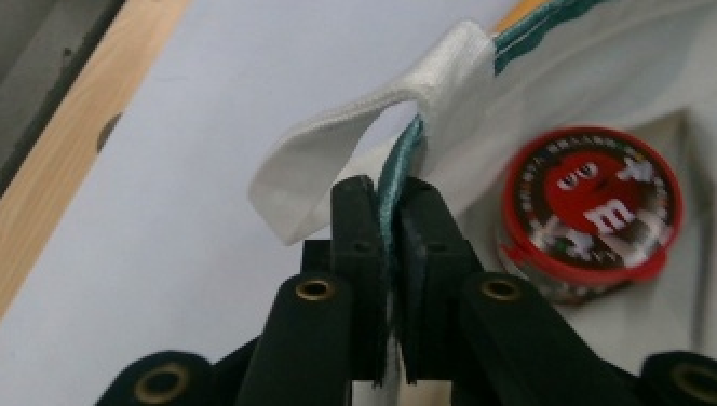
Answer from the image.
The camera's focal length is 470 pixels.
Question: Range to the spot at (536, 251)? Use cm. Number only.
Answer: 18.8

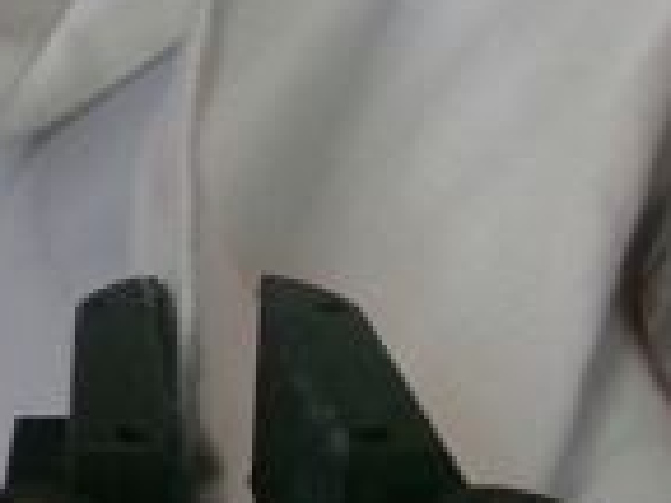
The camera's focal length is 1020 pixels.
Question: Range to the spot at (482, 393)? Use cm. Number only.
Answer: 17.0

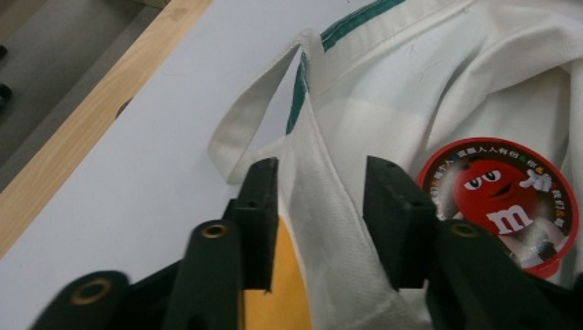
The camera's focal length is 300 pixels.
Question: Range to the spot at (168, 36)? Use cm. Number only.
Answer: 37.8

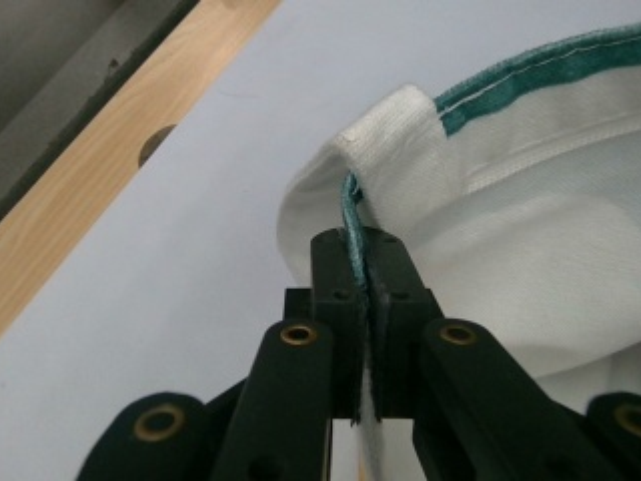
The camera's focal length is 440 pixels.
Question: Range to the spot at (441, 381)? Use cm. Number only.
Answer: 6.5

